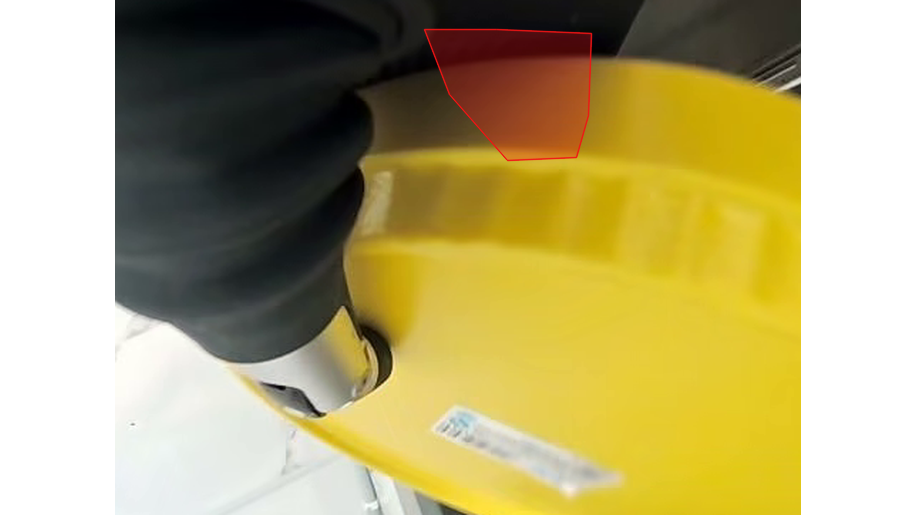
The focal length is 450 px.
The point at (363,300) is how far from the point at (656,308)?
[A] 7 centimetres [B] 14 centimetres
[A] 7 centimetres

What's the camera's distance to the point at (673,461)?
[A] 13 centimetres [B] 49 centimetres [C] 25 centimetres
[A] 13 centimetres

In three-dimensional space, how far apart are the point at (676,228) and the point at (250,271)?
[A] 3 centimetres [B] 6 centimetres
[B] 6 centimetres

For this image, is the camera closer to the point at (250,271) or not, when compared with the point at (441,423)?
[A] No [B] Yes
[B] Yes

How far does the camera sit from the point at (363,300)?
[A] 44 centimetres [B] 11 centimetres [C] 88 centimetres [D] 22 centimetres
[B] 11 centimetres

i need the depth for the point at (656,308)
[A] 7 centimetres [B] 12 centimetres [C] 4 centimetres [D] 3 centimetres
[A] 7 centimetres

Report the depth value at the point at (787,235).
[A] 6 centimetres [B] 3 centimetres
[A] 6 centimetres

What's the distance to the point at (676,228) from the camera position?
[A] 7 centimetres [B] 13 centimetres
[A] 7 centimetres

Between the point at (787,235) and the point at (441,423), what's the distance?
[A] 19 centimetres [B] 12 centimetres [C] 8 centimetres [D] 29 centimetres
[B] 12 centimetres

